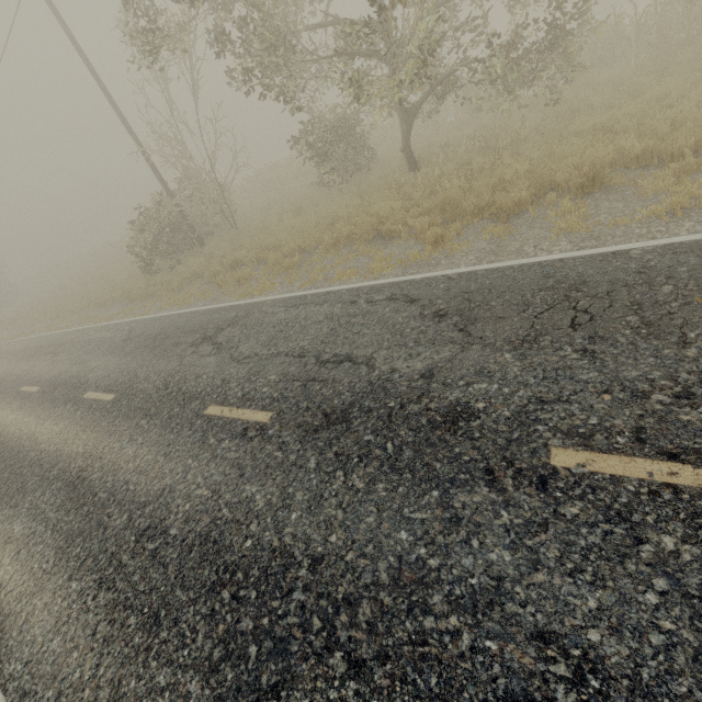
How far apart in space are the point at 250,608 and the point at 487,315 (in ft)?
14.1

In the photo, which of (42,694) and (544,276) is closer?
(42,694)

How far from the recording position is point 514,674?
2.14 meters

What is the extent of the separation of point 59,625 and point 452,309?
611 centimetres

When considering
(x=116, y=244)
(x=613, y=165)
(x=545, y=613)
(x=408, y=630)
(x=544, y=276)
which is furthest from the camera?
(x=116, y=244)

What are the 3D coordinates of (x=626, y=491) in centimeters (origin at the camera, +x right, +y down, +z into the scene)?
(204, 104, 259)

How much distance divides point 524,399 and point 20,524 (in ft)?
25.1

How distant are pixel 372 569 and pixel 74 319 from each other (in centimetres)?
2146

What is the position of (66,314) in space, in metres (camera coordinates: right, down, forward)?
(-16.84, -2.17, 20.77)

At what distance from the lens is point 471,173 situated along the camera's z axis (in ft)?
29.9

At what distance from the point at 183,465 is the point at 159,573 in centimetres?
145

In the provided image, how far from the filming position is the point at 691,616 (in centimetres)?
202

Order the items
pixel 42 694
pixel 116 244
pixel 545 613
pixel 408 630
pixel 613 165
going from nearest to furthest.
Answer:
1. pixel 545 613
2. pixel 408 630
3. pixel 42 694
4. pixel 613 165
5. pixel 116 244

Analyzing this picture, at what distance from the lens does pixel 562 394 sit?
3422mm

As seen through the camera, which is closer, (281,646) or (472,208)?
(281,646)

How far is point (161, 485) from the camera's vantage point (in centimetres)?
484

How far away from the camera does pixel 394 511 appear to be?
10.5 feet

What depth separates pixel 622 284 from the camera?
14.1 ft

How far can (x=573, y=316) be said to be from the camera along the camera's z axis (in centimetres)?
418

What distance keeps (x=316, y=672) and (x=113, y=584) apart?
2.79m

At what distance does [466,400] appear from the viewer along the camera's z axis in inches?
150

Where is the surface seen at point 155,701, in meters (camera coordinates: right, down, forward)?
(-1.60, 2.87, 2.87)

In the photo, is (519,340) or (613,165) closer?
(519,340)
